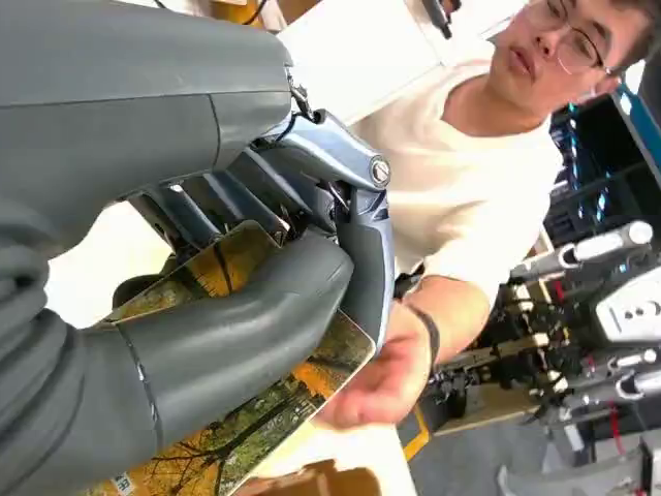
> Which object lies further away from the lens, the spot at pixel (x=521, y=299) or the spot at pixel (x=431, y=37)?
spot at pixel (x=521, y=299)
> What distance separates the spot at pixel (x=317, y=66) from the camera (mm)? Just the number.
546
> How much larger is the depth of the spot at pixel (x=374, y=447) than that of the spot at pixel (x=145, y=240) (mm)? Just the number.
163
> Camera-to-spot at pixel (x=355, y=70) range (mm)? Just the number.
561
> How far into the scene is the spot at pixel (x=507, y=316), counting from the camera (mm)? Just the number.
2104
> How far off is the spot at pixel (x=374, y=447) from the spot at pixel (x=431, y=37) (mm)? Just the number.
485
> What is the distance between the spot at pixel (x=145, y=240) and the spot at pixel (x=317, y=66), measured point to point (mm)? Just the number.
319
